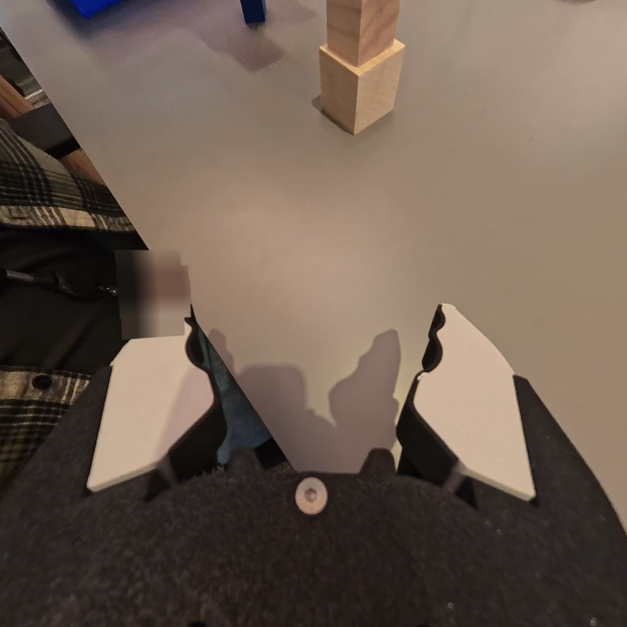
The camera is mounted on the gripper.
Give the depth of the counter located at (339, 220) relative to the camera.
Approximately 22.7 cm
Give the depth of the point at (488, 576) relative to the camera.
Approximately 4.0 cm
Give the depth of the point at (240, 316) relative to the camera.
Approximately 20.6 cm
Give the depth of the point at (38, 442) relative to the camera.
Approximately 19.3 cm
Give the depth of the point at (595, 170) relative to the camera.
Approximately 22.1 cm
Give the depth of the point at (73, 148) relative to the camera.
Approximately 36.5 cm
